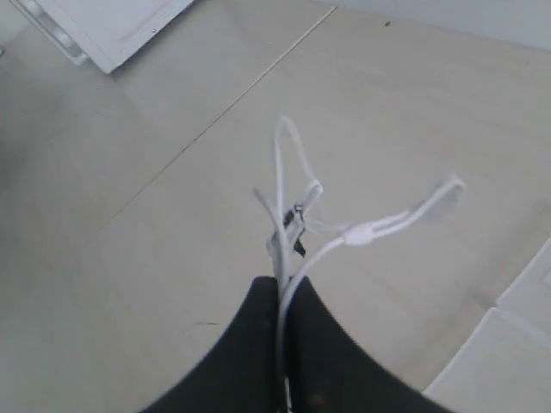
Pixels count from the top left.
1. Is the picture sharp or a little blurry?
The picture is a little blurry.
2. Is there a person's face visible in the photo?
No, no face is visible.
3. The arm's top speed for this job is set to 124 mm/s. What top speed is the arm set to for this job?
124 mm/s
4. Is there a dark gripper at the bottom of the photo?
Yes, a dark gripper shows at the bottom.
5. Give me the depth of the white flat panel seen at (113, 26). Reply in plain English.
Close to 88.2 centimeters.
